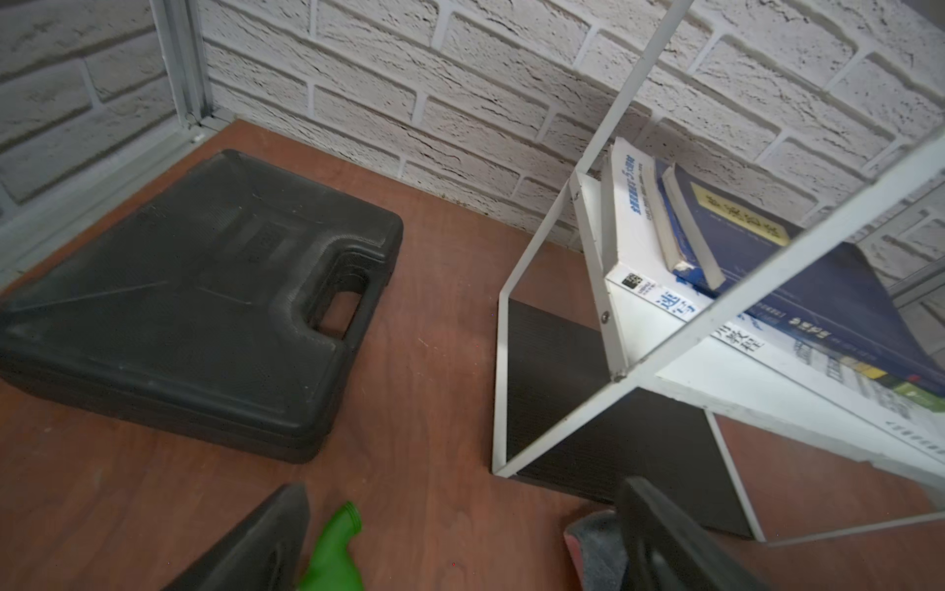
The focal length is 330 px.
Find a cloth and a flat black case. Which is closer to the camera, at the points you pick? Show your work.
Cloth: at (596, 542), depth ≈ 26.8 cm
Flat black case: at (195, 296), depth ≈ 22.2 cm
Depths: 22.2 < 26.8
Answer: flat black case
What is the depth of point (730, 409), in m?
0.17
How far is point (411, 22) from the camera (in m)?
0.40
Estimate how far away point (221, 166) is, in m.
0.30
